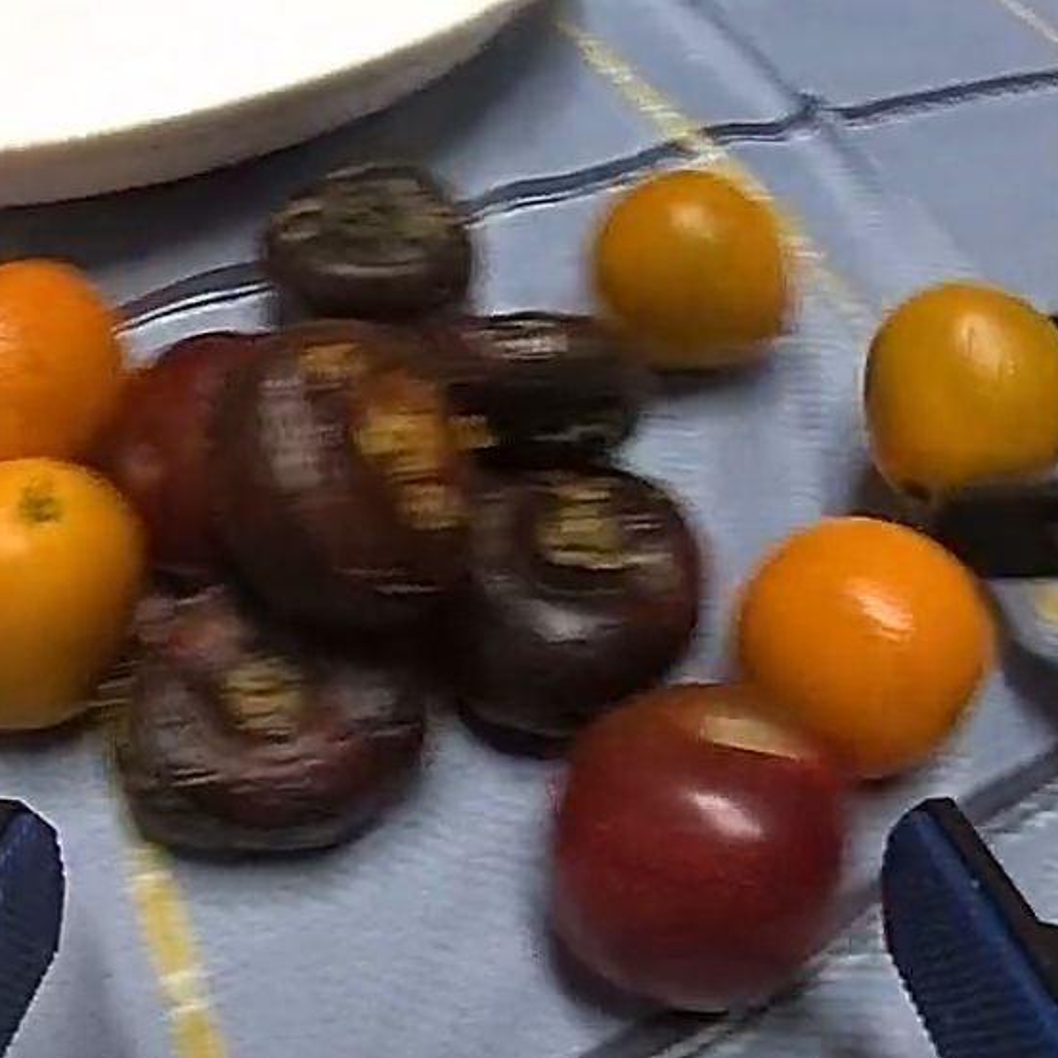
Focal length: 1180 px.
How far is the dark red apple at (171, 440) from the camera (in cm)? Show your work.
Physical size ≈ 3.3 cm
Endpoints: (153, 561), (187, 340)
Apparent size = √((187 − 153)² + (561 − 340)²) = 224 px
Distance from the camera = focal length × physical size / apparent size = 1180 × 3.3 / 224 = 17.4 cm
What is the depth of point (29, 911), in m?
0.105
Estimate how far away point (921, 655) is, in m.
0.147
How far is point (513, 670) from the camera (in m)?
0.159
